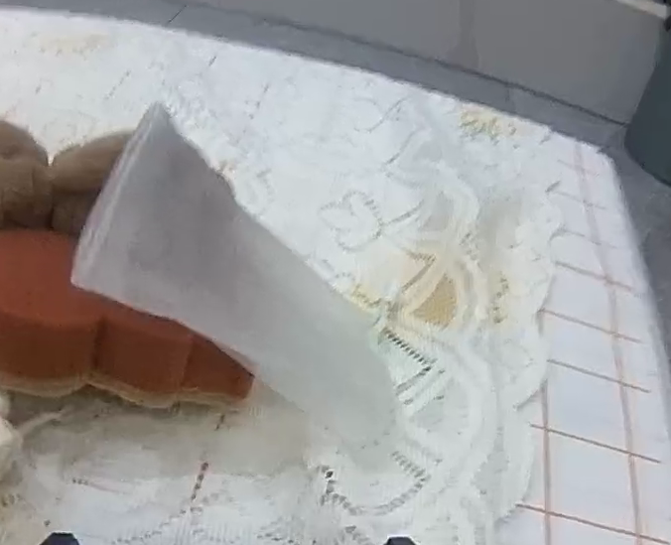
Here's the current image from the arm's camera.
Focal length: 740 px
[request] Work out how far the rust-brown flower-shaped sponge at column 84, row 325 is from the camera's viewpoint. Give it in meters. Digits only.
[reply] 0.249
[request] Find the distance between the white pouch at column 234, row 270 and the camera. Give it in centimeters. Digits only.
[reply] 26.7
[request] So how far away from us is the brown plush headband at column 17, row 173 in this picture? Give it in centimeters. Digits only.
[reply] 29.1
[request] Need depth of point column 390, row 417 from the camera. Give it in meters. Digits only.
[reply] 0.298
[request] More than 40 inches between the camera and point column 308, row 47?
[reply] Yes.
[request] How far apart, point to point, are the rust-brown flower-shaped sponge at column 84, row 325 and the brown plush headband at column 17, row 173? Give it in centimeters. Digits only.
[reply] 8.7
